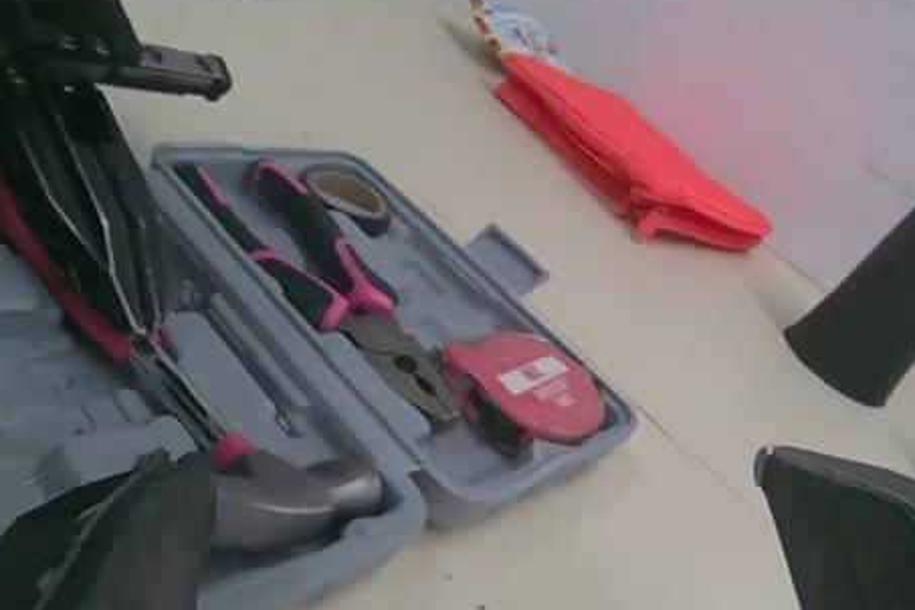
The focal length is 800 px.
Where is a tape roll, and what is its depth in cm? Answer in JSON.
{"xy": [340, 186], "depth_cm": 36.5}
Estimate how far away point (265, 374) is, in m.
0.239
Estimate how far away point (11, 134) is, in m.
0.211
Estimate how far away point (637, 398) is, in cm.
37.0
